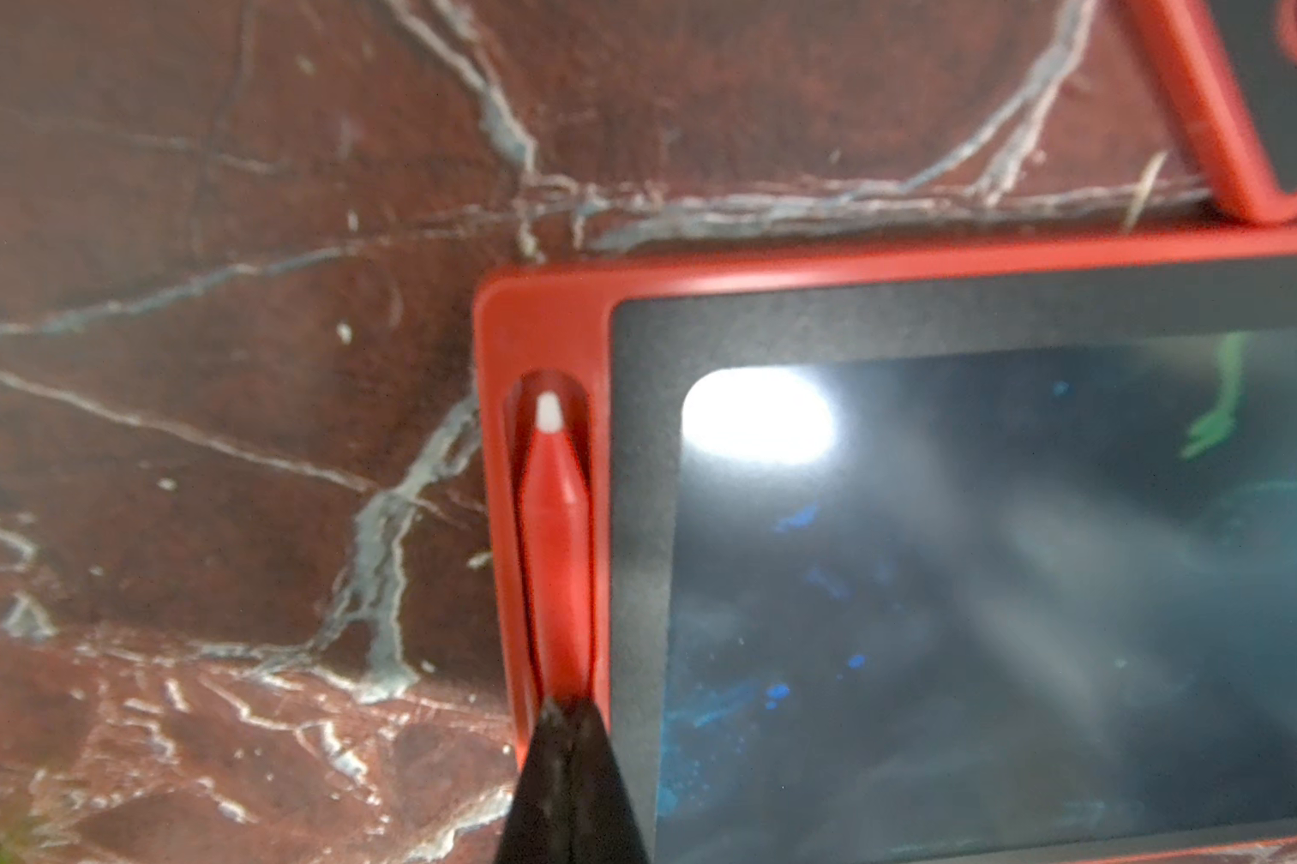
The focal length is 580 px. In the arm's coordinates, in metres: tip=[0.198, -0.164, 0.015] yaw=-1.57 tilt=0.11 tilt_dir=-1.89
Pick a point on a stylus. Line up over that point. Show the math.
Stylus: at (554, 499)
Going straight down, the gripper lands at: (565, 706)
Offset right in the image ≈ -0.002 m
Offset up in the image ≈ 0.045 m
Image right, in the arm's axes = (cos(yaw), sin(yaw)) = (cos(-1.57), sin(-1.57)) = (0.001, -1.000)
Image up, in the arm's axes = (-sin(yaw), cos(yaw)) = (1.000, 0.001)
Move = offset right × image right + offset up × image up = -0.002 × (0.001, -1.000) + 0.045 × (1.000, 0.001) = (0.045, 0.002) m
New position = tip + move = (0.198, -0.164) + (0.045, 0.002) = (0.243, -0.162) m
Distance to move = √(0.045² + 0.002²) = 0.045 m
Lined up to begin with (within 0.02 m)? 0.045 ≥ 0.02, so no
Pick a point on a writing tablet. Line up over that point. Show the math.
Writing tablet: at (988, 578)
Going straight down, the gripper lands at: (565, 706)
Offset right in the image ≈ 0.065 m
Offset up in the image ≈ 0.024 m
Image right, in the arm's axes = (cos(yaw), sin(yaw)) = (cos(-1.57), sin(-1.57)) = (0.001, -1.000)
Image up, in the arm's axes = (-sin(yaw), cos(yaw)) = (1.000, 0.001)
Move = offset right × image right + offset up × image up = 0.065 × (0.001, -1.000) + 0.024 × (1.000, 0.001) = (0.024, -0.065) m
New position = tip + move = (0.198, -0.164) + (0.024, -0.065) = (0.222, -0.229) m
Distance to move = √(0.024² + (-0.065)²) = 0.069 m
Lined up to begin with (within 0.02 m)? 0.069 ≥ 0.02, so no
